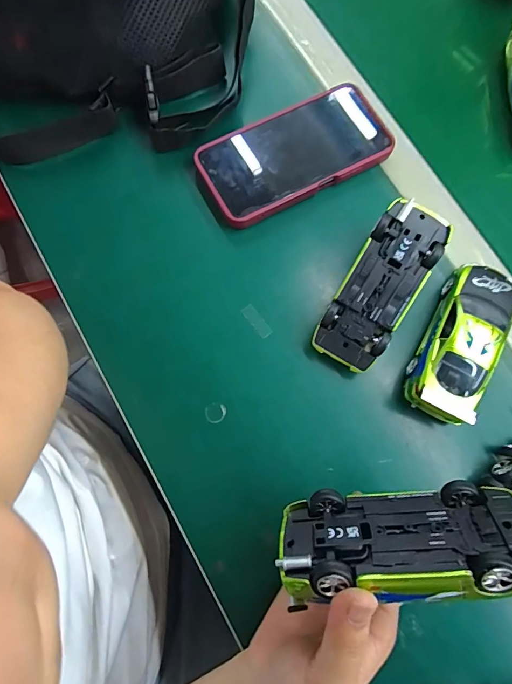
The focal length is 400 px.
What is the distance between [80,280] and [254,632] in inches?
11.51

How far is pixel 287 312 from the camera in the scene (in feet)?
1.071

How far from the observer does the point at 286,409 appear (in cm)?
31.0

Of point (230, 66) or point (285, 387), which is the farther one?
point (230, 66)

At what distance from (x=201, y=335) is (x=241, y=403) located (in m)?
0.065

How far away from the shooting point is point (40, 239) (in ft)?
1.116

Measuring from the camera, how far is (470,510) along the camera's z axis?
208 mm

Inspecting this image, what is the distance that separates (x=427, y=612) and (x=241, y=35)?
48.5 cm

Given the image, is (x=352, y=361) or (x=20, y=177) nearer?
(x=352, y=361)

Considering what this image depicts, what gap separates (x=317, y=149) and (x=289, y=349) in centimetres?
17.8

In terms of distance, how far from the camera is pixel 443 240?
0.293 metres

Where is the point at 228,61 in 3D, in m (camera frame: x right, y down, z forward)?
(-0.025, -0.256, 0.365)

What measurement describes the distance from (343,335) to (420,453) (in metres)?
0.110

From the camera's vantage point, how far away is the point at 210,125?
0.349 meters

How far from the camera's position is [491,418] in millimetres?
321

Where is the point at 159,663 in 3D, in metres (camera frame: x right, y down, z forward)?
(-0.091, 0.303, 0.372)

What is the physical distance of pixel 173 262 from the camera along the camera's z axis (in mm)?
343

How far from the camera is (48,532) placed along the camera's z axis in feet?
0.831

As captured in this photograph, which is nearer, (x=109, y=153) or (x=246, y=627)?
(x=246, y=627)

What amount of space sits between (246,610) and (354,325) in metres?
0.212

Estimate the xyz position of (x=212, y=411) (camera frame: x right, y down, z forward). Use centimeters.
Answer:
(-3.4, 5.4, 30.7)
